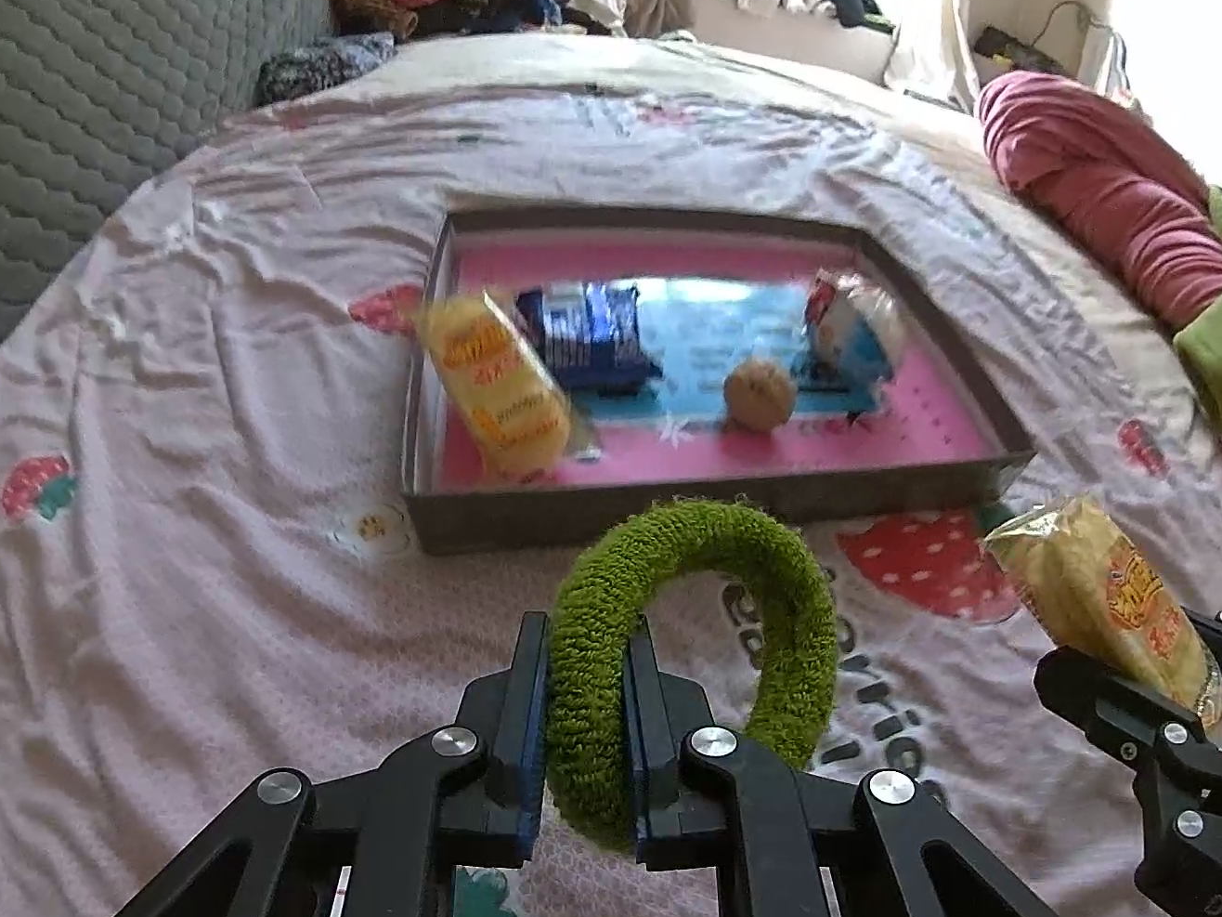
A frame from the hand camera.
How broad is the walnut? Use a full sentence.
The estimated width of the walnut is 3.4 cm.
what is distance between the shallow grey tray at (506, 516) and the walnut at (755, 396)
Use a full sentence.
The straight-line distance between the shallow grey tray and the walnut is 12.3 cm.
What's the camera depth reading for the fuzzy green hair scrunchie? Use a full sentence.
From the viewpoint of this photo, the fuzzy green hair scrunchie is 19.5 cm away.
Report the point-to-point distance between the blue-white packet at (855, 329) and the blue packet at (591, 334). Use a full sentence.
The blue packet at (591, 334) lies at a distance from the blue-white packet at (855, 329) of about 13.4 cm.
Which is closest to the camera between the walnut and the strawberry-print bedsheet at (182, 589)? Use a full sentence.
Weighing the walnut against the strawberry-print bedsheet for camera distance, the nearer is the strawberry-print bedsheet.
